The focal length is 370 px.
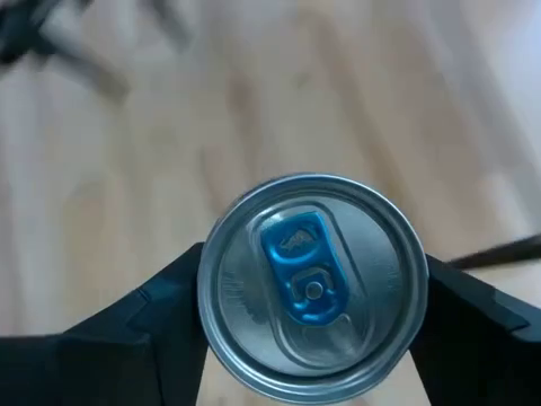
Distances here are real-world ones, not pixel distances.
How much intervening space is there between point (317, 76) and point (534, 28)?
247 mm

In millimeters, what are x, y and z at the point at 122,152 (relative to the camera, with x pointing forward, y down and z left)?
(363, -49, 146)

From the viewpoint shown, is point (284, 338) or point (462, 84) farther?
point (462, 84)

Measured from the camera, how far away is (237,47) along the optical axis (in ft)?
1.28

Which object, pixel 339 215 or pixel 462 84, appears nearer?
pixel 339 215

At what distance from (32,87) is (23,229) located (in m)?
0.15

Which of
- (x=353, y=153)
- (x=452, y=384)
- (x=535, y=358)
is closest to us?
(x=535, y=358)

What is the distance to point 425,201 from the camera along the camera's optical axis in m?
0.35

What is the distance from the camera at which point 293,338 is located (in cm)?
8.7

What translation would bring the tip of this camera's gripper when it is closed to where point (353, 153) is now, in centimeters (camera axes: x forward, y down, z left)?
(25.0, -6.7, -6.9)

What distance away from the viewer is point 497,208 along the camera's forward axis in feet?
1.12

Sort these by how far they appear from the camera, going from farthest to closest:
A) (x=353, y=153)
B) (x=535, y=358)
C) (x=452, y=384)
(x=353, y=153), (x=452, y=384), (x=535, y=358)

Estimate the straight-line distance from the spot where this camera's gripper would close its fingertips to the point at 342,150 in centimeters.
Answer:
26.7

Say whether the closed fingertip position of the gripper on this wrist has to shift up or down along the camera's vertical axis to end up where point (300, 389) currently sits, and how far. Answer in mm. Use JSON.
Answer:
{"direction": "down", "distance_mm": 25}

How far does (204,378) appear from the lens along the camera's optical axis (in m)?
0.31

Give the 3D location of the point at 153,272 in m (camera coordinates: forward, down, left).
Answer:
(0.334, 0.063, 0.106)

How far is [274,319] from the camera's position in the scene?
0.09 meters

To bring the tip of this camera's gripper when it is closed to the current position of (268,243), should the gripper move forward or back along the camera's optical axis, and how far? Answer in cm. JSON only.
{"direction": "back", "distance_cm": 2.0}

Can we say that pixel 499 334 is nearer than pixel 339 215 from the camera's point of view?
Yes

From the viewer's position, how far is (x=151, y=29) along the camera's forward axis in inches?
15.61

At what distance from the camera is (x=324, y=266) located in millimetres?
88

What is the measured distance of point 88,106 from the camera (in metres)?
0.38

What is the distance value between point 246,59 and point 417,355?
358mm

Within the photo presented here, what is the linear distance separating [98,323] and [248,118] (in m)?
0.33

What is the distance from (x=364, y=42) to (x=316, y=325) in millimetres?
375

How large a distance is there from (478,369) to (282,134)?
317 millimetres

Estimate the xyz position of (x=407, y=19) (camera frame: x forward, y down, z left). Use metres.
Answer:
(0.396, -0.201, -0.150)
